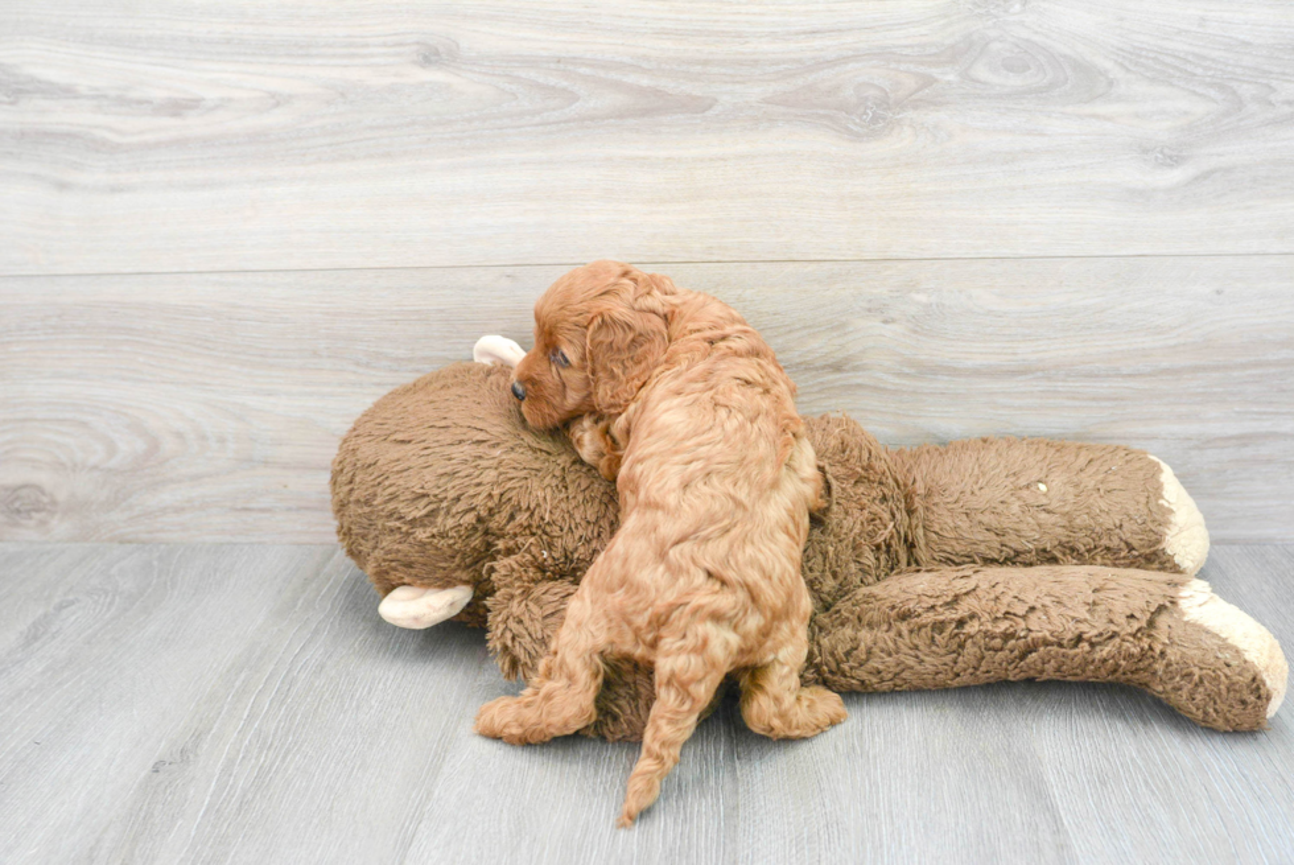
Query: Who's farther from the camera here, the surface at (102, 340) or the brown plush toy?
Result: the surface at (102, 340)
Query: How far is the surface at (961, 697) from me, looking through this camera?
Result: about 718 millimetres
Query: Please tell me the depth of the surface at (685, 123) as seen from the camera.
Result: about 788 millimetres
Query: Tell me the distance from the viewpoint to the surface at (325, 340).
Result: about 857 millimetres
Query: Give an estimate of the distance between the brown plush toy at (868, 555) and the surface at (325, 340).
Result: about 400 millimetres
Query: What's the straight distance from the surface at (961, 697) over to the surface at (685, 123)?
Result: about 393 millimetres
